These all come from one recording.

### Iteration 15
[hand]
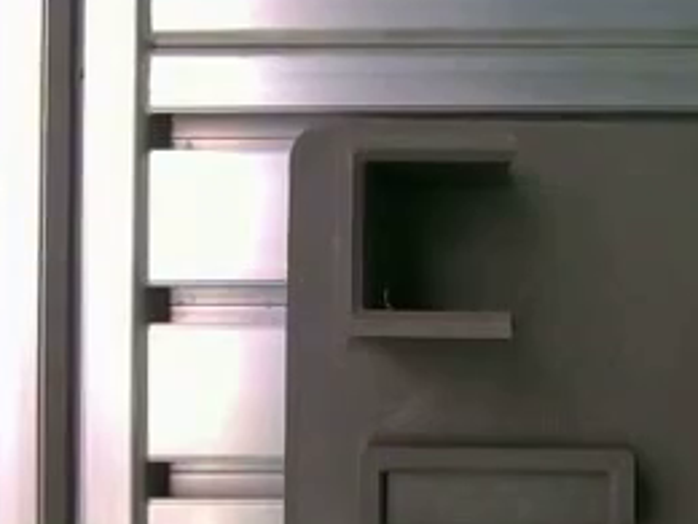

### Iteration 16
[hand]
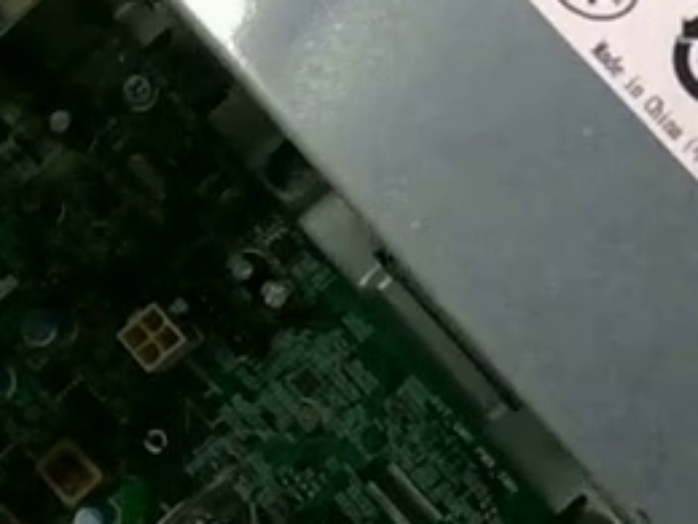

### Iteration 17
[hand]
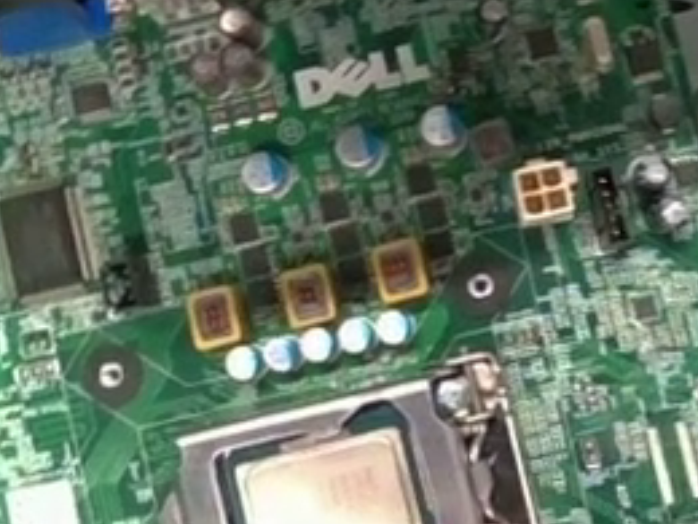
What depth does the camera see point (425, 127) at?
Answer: 20.4 centimeters
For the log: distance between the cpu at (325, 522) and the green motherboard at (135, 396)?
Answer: 4.6 centimeters
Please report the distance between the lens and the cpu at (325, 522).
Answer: 20.3 centimeters
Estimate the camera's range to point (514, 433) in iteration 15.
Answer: 23.4 centimeters
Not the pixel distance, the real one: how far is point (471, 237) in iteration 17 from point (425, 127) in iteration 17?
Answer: 2.3 centimeters
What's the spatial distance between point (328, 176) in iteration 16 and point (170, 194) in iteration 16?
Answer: 15.1 centimeters
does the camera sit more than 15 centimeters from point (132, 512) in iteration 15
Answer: yes
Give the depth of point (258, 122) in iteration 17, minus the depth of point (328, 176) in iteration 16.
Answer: 14.1 centimeters
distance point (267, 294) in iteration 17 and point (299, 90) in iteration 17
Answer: 4.1 centimeters
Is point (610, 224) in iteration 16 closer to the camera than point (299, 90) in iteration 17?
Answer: yes
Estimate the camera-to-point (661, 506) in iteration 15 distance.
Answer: 23.0 centimeters
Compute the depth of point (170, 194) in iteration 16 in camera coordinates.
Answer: 22.2 centimeters
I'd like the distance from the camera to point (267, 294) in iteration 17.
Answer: 21.3 centimeters
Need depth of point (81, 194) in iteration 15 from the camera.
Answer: 25.3 centimeters
